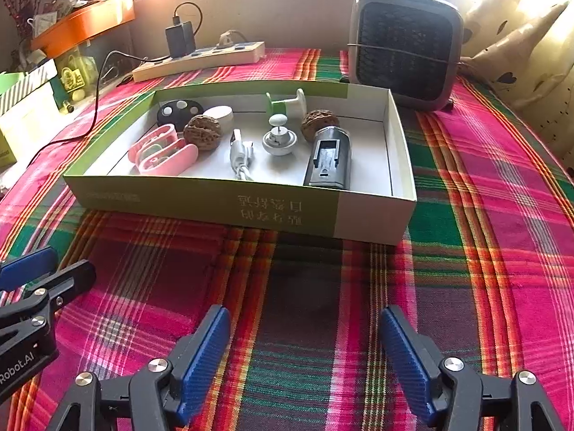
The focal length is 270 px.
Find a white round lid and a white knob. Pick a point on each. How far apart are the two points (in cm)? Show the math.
White round lid: pixel (221, 114), depth ≈ 20.7 cm
White knob: pixel (278, 140), depth ≈ 18.4 cm
Gap across the image ≈ 6.4 cm
Depth gap = 20.7 - 18.4 = 2.3 cm
Total distance = √(gap across the image² + depth gap²) = √(6.4² + 2.3²) = 6.8 cm
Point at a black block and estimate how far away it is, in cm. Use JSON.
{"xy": [327, 158], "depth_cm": 16.0}
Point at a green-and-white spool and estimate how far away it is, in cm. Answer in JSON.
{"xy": [283, 105], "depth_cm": 20.1}
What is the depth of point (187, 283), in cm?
13.4
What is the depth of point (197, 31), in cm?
45.4
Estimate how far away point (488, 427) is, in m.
0.083
